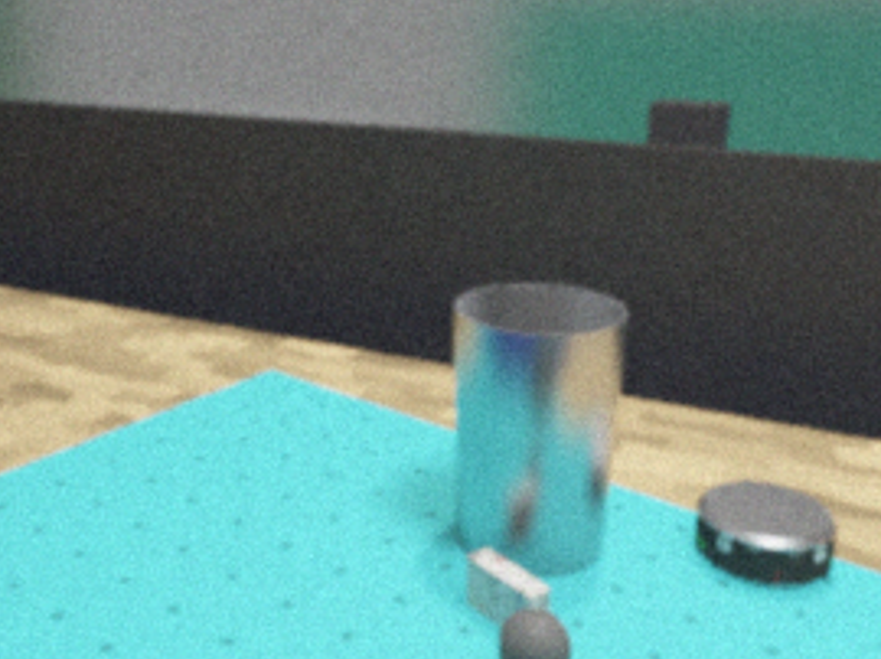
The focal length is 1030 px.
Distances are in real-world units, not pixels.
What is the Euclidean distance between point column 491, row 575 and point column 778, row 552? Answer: 18.0 cm
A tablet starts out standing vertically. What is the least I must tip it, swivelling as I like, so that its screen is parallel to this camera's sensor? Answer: 19°
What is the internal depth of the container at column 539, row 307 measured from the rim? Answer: 16.0 cm
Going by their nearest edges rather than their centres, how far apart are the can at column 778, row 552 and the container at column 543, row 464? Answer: 5.7 cm
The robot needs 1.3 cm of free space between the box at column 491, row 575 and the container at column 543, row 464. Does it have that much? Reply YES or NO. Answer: YES
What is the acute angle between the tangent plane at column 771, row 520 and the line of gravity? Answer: 89°
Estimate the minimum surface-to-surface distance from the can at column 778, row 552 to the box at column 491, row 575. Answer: 13.5 cm
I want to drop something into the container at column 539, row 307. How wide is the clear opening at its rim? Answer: 10.2 cm
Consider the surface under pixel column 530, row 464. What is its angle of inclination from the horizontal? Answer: 88°
